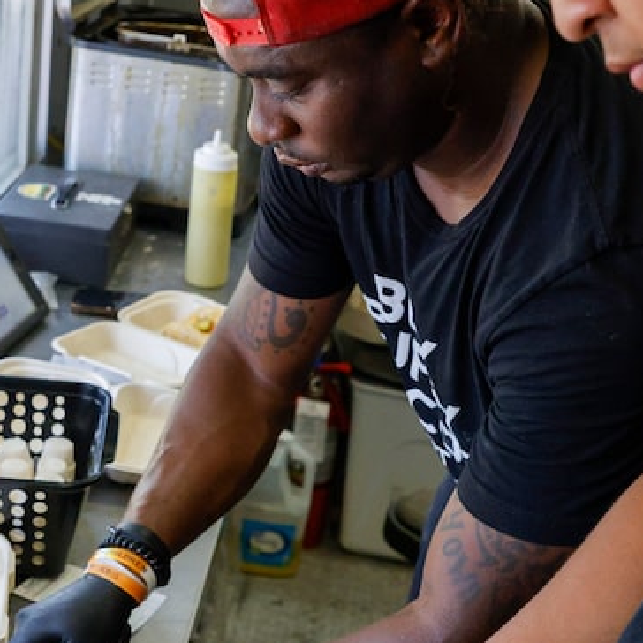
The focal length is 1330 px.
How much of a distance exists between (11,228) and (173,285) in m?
0.39

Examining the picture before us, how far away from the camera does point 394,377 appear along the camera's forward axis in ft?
11.4

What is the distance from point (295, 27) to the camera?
54.1 inches

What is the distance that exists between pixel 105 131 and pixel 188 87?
0.83ft

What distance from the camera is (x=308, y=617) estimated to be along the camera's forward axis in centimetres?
345

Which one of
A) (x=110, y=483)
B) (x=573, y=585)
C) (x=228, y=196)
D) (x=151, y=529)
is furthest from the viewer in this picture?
(x=228, y=196)

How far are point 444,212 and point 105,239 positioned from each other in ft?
4.83

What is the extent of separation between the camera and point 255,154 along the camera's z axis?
3.47 meters

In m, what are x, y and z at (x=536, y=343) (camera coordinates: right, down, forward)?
(0.23, 0.02, 1.42)

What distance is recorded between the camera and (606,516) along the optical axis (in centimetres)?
130

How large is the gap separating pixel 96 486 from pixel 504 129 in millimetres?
1005

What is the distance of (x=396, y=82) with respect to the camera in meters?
1.43

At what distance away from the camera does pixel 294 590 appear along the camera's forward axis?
355cm

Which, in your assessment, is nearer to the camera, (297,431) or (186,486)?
(186,486)

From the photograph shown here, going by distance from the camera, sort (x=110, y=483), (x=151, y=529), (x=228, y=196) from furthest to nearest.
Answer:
(x=228, y=196) > (x=110, y=483) > (x=151, y=529)

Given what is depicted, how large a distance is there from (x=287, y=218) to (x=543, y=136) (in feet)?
1.52

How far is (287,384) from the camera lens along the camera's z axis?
197 cm

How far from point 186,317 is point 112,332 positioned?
0.58 feet

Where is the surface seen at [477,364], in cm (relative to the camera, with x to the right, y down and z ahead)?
(18, 5, 156)

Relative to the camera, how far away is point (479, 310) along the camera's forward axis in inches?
59.7

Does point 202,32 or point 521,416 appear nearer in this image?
point 521,416

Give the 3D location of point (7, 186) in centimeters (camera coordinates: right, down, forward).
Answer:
(-78, -33, 332)
